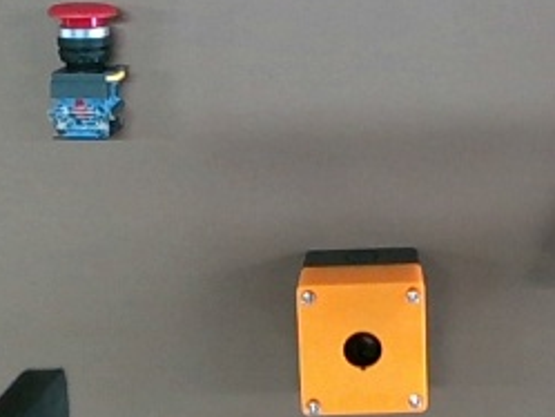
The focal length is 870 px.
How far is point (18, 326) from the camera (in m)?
0.55
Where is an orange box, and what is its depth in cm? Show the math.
Position in the image: (359, 297)
Opposite edges: (360, 251), (364, 414)
Span in pixels = sqrt((364 - 360)^2 + (414 - 251)^2) = 163 px
Actual span ≈ 9.3 cm
Depth = focal length * actual span / span in pixels = 870 * 9.3 / 163 = 49.6 cm
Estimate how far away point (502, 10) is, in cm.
52.2
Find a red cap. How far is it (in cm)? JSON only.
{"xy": [76, 14], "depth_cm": 48.9}
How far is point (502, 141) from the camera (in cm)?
53.5
